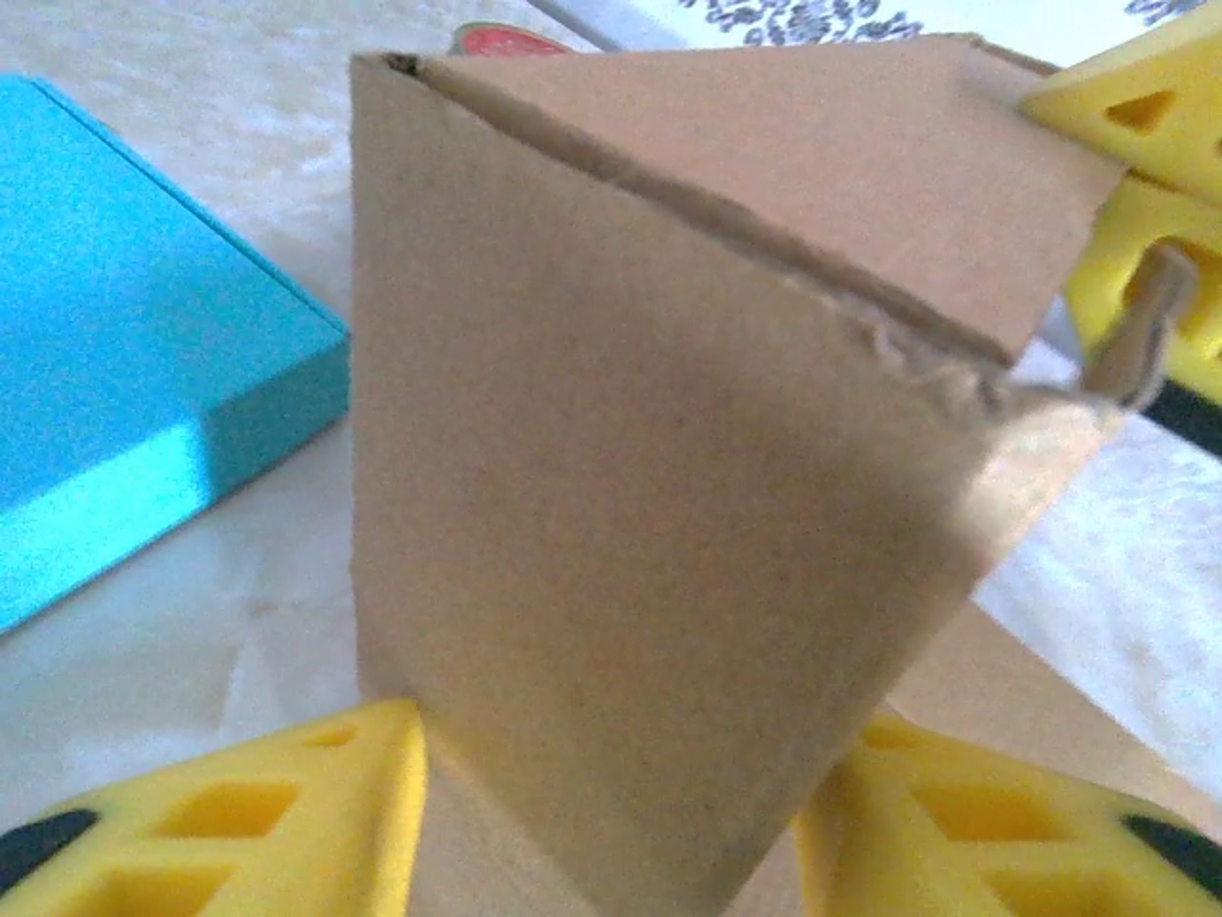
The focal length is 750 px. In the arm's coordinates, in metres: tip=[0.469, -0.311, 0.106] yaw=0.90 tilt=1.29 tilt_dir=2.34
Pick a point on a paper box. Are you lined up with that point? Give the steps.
Paper box: at (701, 440)
Spot straight below the gripper: (604, 739)
Error right in the image ~ -0.015 m, ignoring height (the point only appears right of the landing spot because of the viewpoint)
Error up in the image ~ -0.003 m
Image right, in the arm's axes = (cos(yaw), sin(yaw)) = (cos(0.90), sin(0.90)) = (0.622, 0.783)
Image up, in the arm's axes = (-sin(yaw), cos(yaw)) = (-0.783, 0.622)
Move = error right * image right + error up * image up = -0.015 * (0.622, 0.783) + (-0.003) * (-0.783, 0.622) = (-0.007, -0.014) m
Target = tip + move = (0.469, -0.311) + (-0.007, -0.014) = (0.462, -0.325) m
Length of the move = sqrt((-0.007)**2 + (-0.014)**2) = 0.016 m
Lined up (within 0.02 m)? 0.016 < 0.02, so yes
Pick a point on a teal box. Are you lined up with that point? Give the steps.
Teal box: at (167, 363)
Spot straight below the gripper: (604, 739)
Error right in the image ~ -0.088 m
Error up in the image ~ 0.095 m
Image right, in the arm's axes = (cos(yaw), sin(yaw)) = (cos(0.90), sin(0.90)) = (0.622, 0.783)
Image up, in the arm's axes = (-sin(yaw), cos(yaw)) = (-0.783, 0.622)
Move = error right * image right + error up * image up = -0.088 * (0.622, 0.783) + 0.095 * (-0.783, 0.622) = (-0.129, -0.010) m
Target = tip + move = (0.469, -0.311) + (-0.129, -0.010) = (0.340, -0.321) m
Length of the move = sqrt((-0.129)**2 + (-0.010)**2) = 0.129 m
Lined up (within 0.02 m)? 0.129 >= 0.02, so no
